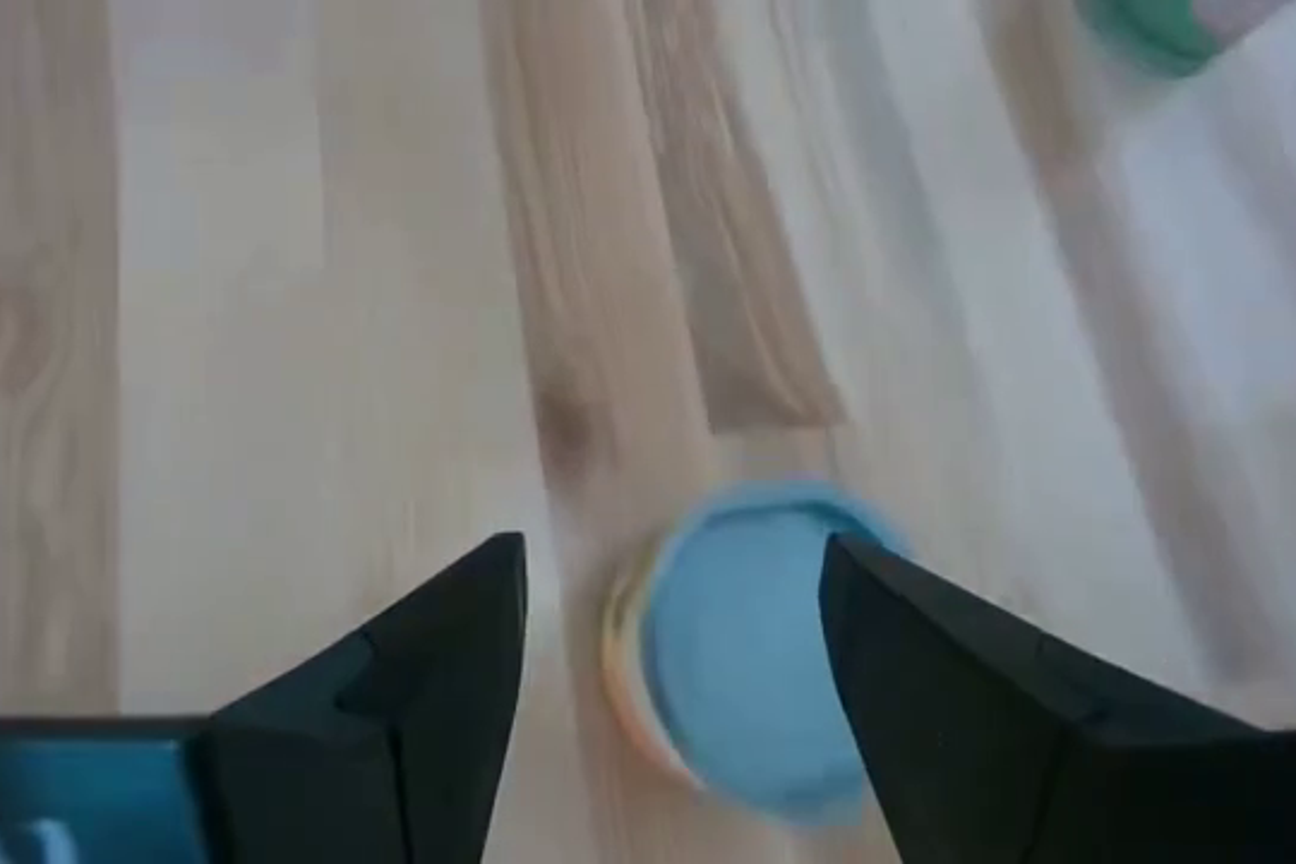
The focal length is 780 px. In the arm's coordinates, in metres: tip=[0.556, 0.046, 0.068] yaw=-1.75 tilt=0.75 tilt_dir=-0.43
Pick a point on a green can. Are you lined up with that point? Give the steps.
Green can: pixel (1182, 46)
Spot straight below the gripper: (579, 631)
Offset right in the picture: about 0.216 m
Offset up in the picture: about 0.211 m
Picture right, in the arm's axes = (cos(yaw), sin(yaw)) = (cos(-1.75), sin(-1.75)) = (-0.178, -0.984)
Picture up, in the arm's axes = (-sin(yaw), cos(yaw)) = (0.984, -0.178)
Move = offset right * picture right + offset up * picture up = 0.216 * (-0.178, -0.984) + 0.211 * (0.984, -0.178) = (0.169, -0.250) m
Goal = tip + move = (0.556, 0.046) + (0.169, -0.250) = (0.725, -0.204) m
Length of the move = sqrt(0.169^2 + (-0.250)^2) = 0.302 m
Lined up (within 0.02 m)? 0.302 >= 0.02, so no
